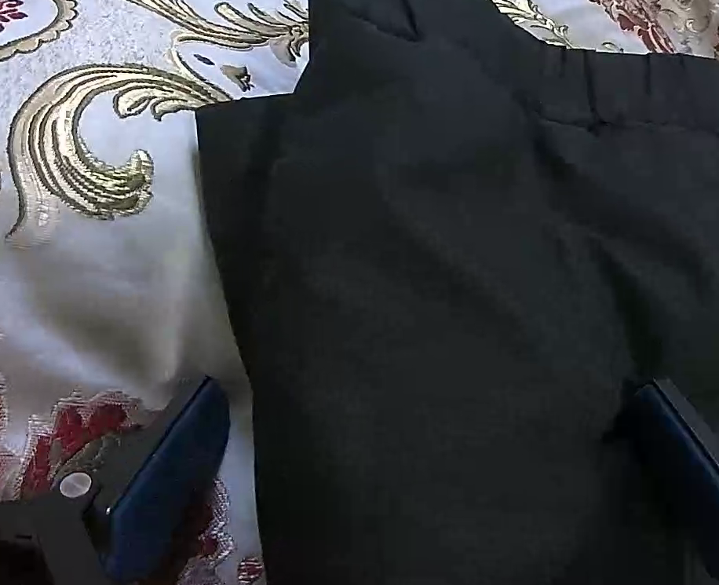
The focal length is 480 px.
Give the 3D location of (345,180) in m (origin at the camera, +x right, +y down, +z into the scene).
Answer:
(-0.004, -0.026, 0.113)

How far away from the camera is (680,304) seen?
0.112 metres

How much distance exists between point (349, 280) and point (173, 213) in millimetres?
50

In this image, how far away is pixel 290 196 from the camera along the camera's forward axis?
115mm

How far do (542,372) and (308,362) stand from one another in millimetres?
52

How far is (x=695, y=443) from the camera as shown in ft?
0.247

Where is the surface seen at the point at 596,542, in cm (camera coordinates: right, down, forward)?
(4.9, 5.6, 8.7)

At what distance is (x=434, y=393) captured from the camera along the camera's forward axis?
99mm

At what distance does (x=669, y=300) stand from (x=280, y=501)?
0.364 ft

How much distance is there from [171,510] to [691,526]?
10.0 cm

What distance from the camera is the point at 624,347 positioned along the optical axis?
0.113 metres

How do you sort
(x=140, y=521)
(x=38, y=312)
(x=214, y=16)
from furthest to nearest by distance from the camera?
(x=214, y=16), (x=38, y=312), (x=140, y=521)

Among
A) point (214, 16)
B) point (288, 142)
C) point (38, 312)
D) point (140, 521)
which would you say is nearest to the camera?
point (140, 521)

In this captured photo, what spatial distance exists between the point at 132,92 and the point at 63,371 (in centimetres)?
8.2

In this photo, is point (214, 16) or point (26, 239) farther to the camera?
point (214, 16)

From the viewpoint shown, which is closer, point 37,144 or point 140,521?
point 140,521

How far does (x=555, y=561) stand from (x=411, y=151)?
3.98 inches

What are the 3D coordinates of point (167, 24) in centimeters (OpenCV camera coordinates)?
(-7.3, -9.2, 14.5)

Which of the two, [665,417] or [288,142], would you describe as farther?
[288,142]

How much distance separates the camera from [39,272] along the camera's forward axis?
0.305 feet

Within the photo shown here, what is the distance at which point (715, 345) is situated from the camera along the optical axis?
0.107m

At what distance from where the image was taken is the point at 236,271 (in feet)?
0.388

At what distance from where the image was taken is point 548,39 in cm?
30.7
